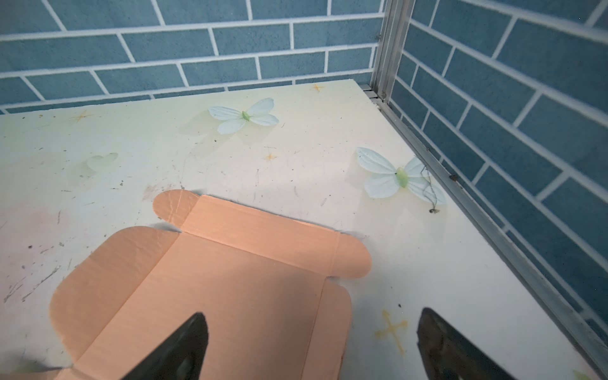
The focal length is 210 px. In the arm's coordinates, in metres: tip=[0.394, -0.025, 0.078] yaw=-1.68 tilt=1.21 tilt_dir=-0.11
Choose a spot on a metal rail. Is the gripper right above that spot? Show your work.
Metal rail: pixel (493, 227)
Where the gripper would land: (308, 351)
Error right in the picture ≈ 0.228 m
Error up in the picture ≈ 0.124 m
Picture right, in the arm's axes = (cos(yaw), sin(yaw)) = (cos(-1.68), sin(-1.68)) = (-0.109, -0.994)
Picture up, in the arm's axes = (-sin(yaw), cos(yaw)) = (0.994, -0.109)
Move = error right * picture right + error up * picture up = 0.228 * (-0.109, -0.994) + 0.124 * (0.994, -0.109) = (0.098, -0.240) m
Target = tip + move = (0.394, -0.025) + (0.098, -0.240) = (0.492, -0.265) m
Length of the move = sqrt(0.098^2 + (-0.240)^2) = 0.259 m
Lined up (within 0.02 m)? 0.259 >= 0.02, so no
